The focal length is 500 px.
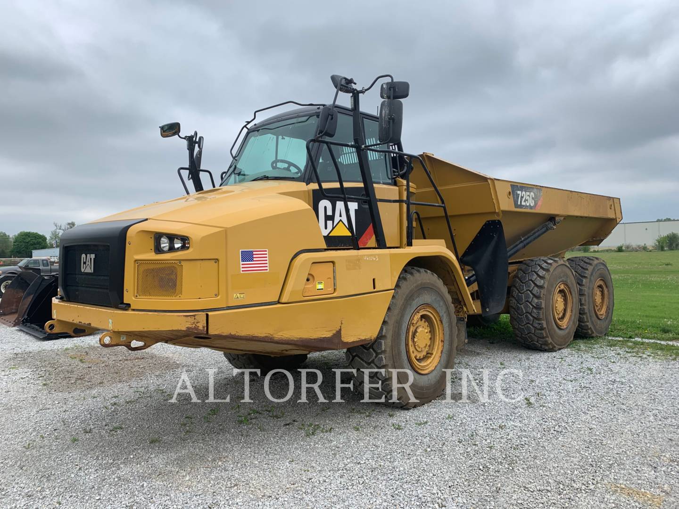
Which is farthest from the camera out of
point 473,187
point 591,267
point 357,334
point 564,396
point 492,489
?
point 591,267

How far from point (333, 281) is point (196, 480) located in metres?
1.66

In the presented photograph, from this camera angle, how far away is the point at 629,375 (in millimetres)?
5559

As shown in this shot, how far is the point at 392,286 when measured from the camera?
4340mm

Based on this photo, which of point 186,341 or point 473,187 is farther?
point 473,187

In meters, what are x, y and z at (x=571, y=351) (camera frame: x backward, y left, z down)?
(-6.94, -3.20, 1.34)

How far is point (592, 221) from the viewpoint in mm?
8750

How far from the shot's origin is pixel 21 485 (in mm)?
3320

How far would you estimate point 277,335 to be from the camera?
3.58 metres

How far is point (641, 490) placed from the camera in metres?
3.08

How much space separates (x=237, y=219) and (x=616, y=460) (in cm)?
309

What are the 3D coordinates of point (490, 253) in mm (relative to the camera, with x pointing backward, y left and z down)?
(-6332, -1901, -15)

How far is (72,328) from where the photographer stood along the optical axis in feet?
13.3

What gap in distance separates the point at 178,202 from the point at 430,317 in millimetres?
2544

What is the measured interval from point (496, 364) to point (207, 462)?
153 inches

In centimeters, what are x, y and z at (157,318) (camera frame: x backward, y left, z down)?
(-324, 117, 41)

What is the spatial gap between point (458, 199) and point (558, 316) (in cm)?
241

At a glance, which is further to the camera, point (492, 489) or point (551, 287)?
point (551, 287)

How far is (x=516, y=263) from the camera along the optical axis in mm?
7473

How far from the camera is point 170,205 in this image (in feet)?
13.0

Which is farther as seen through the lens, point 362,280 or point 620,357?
point 620,357

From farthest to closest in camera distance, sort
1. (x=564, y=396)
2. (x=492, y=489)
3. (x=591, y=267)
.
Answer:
(x=591, y=267)
(x=564, y=396)
(x=492, y=489)

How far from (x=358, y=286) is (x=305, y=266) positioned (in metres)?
0.57
